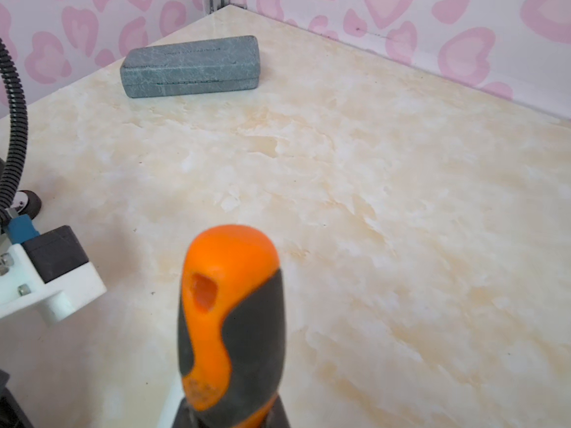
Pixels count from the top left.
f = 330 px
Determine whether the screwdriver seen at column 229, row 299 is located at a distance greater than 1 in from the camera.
Yes.

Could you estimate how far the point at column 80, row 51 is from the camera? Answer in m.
0.452 m.

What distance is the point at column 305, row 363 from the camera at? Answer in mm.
210 mm.

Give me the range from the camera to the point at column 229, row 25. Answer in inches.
19.8 in.

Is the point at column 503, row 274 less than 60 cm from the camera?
Yes.

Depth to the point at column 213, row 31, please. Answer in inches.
19.2 in.

